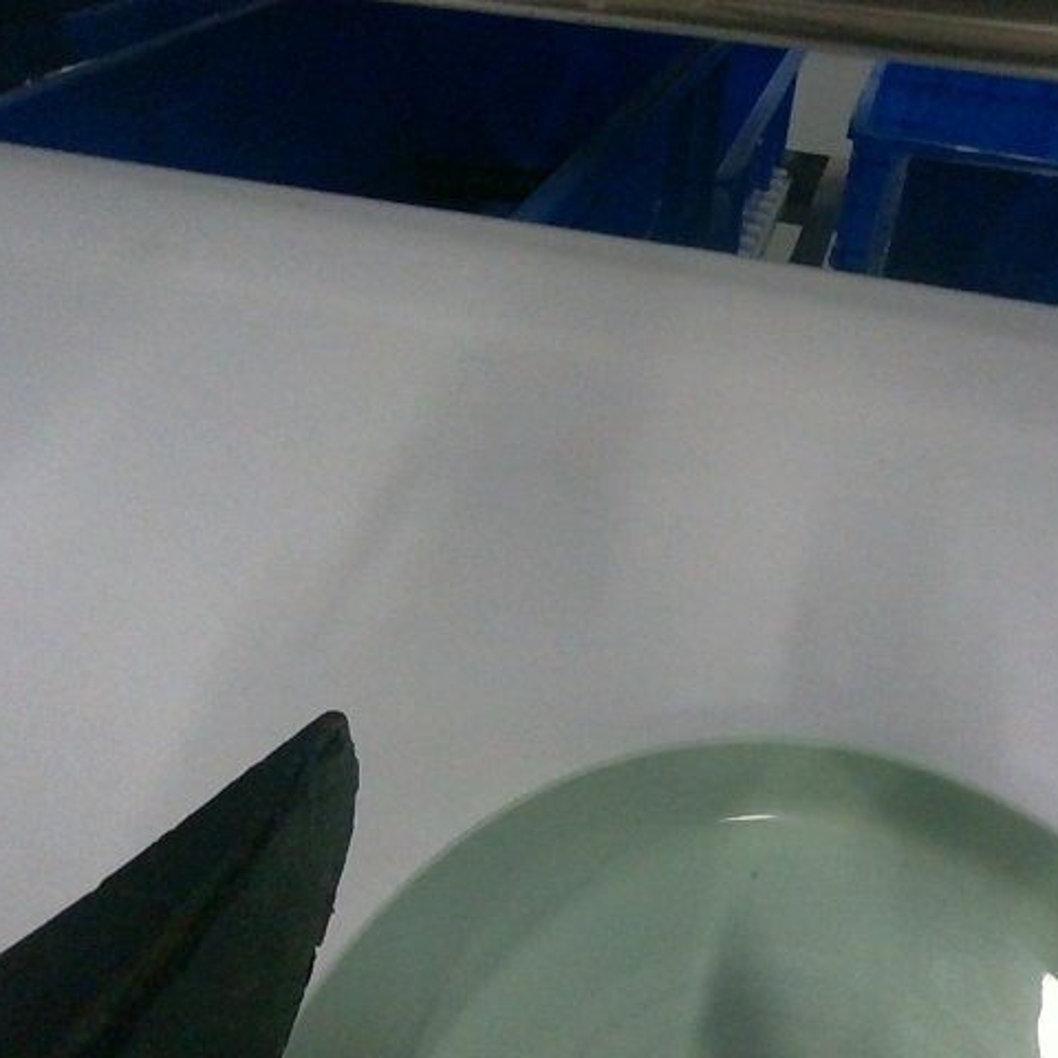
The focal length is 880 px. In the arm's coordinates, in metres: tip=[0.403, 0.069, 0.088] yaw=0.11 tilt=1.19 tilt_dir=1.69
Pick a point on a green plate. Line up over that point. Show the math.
Green plate: at (737, 898)
Spot straight below the gripper: (693, 940)
Offset right in the picture ≈ 0.009 m
Offset up in the picture ≈ 0.008 m
Picture right, in the arm's axes = (cos(yaw), sin(yaw)) = (cos(0.11), sin(0.11)) = (0.994, 0.110)
Picture up, in the arm's axes = (-sin(yaw), cos(yaw)) = (-0.110, 0.994)
Move = offset right · picture right + offset up · picture up = 0.009 · (0.994, 0.110) + 0.008 · (-0.110, 0.994) = (0.008, 0.009) m
Target = tip + move = (0.403, 0.069) + (0.008, 0.009) = (0.411, 0.078) m
Length of the move = √(0.008² + 0.009²) = 0.012 m
Lined up before the move (within 0.02 m)? 0.012 < 0.02, so yes
